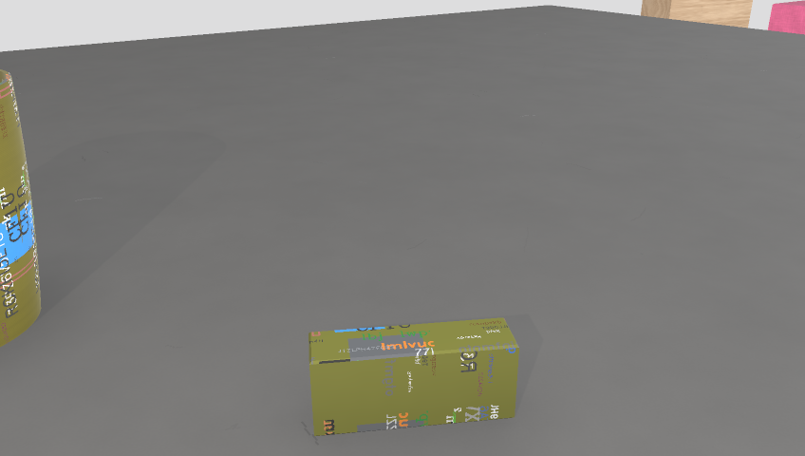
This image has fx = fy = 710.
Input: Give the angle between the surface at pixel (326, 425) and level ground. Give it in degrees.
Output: 90°
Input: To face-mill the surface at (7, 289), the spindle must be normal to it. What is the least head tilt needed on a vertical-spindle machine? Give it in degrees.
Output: 83°
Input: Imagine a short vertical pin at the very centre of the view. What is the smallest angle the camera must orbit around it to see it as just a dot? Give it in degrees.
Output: 67°
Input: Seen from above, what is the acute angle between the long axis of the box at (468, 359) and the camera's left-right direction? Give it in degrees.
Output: 8°
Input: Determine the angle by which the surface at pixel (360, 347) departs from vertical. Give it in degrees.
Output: 90°
